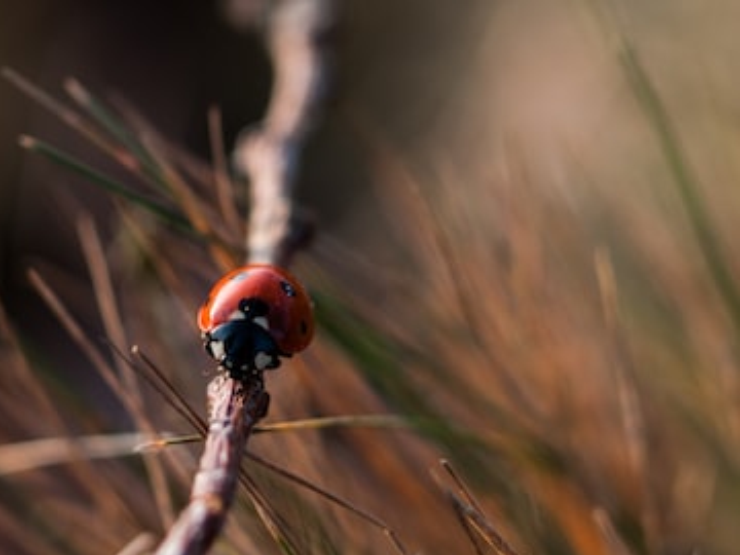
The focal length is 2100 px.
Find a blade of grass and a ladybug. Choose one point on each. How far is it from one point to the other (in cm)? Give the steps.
Blade of grass: pixel (107, 181), depth ≈ 10.9 cm
Ladybug: pixel (255, 319), depth ≈ 10.3 cm
Gap across the image ≈ 1.1 cm
Depth gap = 10.9 - 10.3 = 0.6 cm
Total distance = √(gap across the image² + depth gap²) = √(1.1² + 0.6²) = 1.3 cm
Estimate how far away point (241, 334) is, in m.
0.102
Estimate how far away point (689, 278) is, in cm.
15.2
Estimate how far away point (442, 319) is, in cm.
14.2
